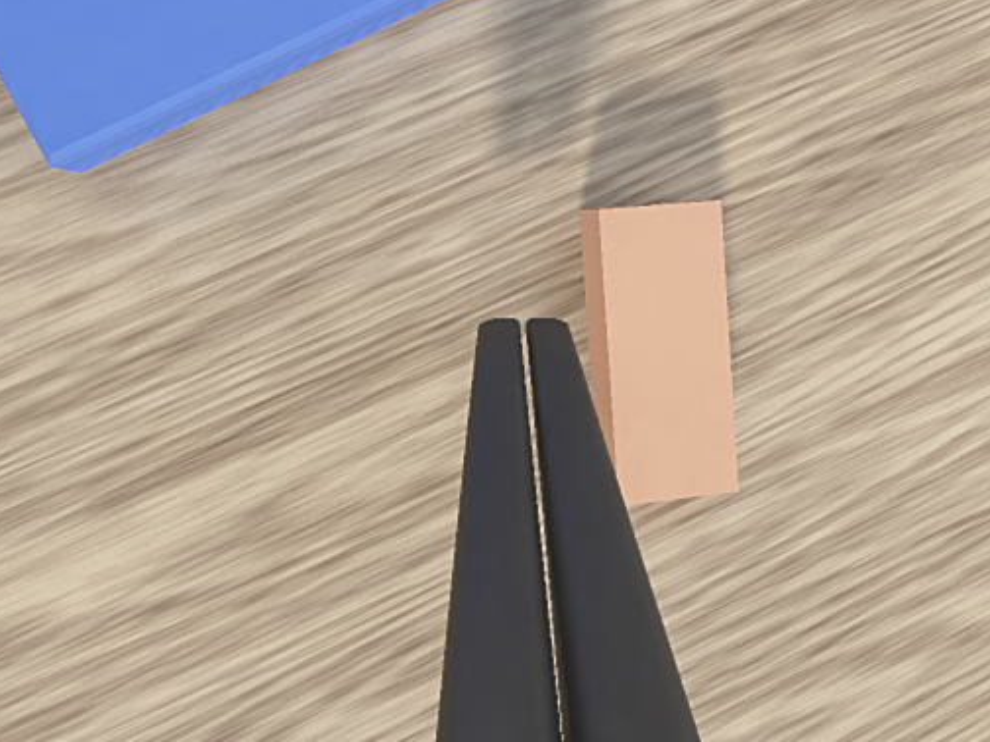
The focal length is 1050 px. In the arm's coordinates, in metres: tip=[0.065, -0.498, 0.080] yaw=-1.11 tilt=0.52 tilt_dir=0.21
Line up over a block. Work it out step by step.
Block: at (660, 348)
Spot straight below the gripper: (502, 316)
Gap right in the image ≈ 0.026 m
Gap up in the image ≈ -0.004 m
Image right, in the arm's axes = (cos(yaw), sin(yaw)) = (cos(-1.11), sin(-1.11)) = (0.445, -0.896)
Image up, in the arm's axes = (-sin(yaw), cos(yaw)) = (0.896, 0.445)
Move = gap right * image right + gap up * image up = 0.026 * (0.445, -0.896) + (-0.004) * (0.896, 0.445) = (0.008, -0.025) m
Target = tip + move = (0.065, -0.498) + (0.008, -0.025) = (0.073, -0.523) m
Distance to move = sqrt(0.008^2 + (-0.025)^2) = 0.026 m
Lined up already (within 0.02 m)? 0.026 >= 0.02, so no
